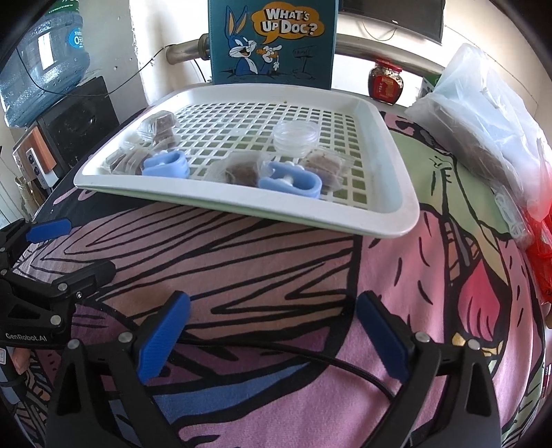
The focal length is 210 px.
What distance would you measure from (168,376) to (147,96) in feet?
1.849

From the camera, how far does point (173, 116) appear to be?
0.598 ft

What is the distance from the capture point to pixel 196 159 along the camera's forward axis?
0.598 feet

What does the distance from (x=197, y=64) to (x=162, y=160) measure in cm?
60.9

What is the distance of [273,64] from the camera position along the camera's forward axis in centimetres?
32.9

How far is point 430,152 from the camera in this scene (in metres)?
0.225

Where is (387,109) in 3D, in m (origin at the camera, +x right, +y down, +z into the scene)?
(0.236, -0.257, 0.337)

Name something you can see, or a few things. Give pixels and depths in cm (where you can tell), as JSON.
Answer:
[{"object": "red-lidded jar", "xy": [385, 84], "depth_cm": 32.7}, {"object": "clear round container", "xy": [295, 136]}, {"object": "white grid tray", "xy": [242, 200], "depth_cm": 11.1}, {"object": "black cable", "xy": [341, 365]}, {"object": "clear plastic bag", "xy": [490, 114]}]

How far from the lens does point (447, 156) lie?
0.724 feet

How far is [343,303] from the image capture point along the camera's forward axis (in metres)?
0.114

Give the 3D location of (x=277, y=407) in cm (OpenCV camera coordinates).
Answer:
(0.2, 8.7, 7.9)

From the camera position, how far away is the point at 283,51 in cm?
30.3

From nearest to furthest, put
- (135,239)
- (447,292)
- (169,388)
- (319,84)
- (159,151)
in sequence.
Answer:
1. (169,388)
2. (447,292)
3. (135,239)
4. (159,151)
5. (319,84)

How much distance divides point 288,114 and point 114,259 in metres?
0.253

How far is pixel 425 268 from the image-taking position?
0.403 ft

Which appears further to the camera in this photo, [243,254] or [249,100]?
[249,100]

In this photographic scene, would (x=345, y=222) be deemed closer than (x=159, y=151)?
Yes

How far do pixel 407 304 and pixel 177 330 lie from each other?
0.441ft
